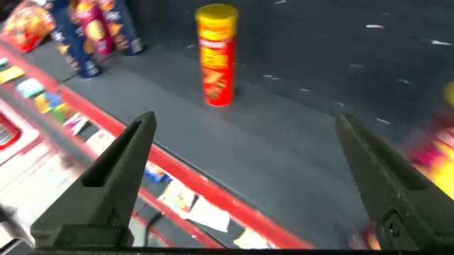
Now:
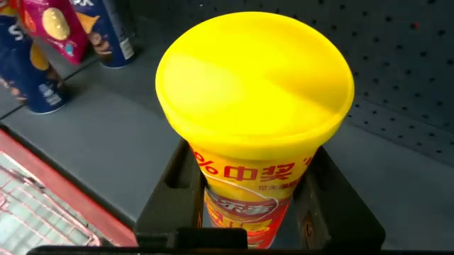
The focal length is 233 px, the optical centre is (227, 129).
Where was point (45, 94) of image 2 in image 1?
[89, 67]
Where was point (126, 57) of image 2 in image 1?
[137, 50]
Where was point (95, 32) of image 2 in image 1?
[120, 33]
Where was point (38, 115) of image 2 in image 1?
[85, 79]
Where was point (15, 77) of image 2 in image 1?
[76, 55]
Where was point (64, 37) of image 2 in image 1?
[101, 37]
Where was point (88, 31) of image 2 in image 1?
[116, 33]
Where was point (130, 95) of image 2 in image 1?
[137, 71]
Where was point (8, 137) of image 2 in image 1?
[68, 90]
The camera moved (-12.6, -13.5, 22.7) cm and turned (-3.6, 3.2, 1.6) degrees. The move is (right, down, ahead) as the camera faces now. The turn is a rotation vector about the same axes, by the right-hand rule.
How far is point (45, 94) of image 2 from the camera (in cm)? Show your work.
In image 1: (89, 67)
Lens distortion: small
Corrected for the turn = (89, 67) rotated by (3.6, -3.2, -1.6) degrees = (66, 53)
Disparity in y = 53 - 94 = -41 px
Pixels from centre = 53 - 129 = -76 px
Depth = (focal length * move down - pixels from centre * move ahead) / disparity = (233 * (-13.5) - (-76) * 22.7) / (-41) = (-3145.5 - (-1725.2)) / (-41) = -1420.3 / (-41) = 34.6 cm
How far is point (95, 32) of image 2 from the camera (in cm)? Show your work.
In image 1: (120, 33)
Lens distortion: small
Corrected for the turn = (120, 33) rotated by (3.6, -3.2, -1.6) degrees = (97, 16)
Disparity in y = 16 - 32 = -16 px
Pixels from centre = 16 - 129 = -113 px
Depth = (focal length * move down - pixels from centre * move ahead) / disparity = (233 * (-13.5) - (-113) * 22.7) / (-16) = (-3145.5 - (-2565.1)) / (-16) = -580.4 / (-16) = 36.3 cm
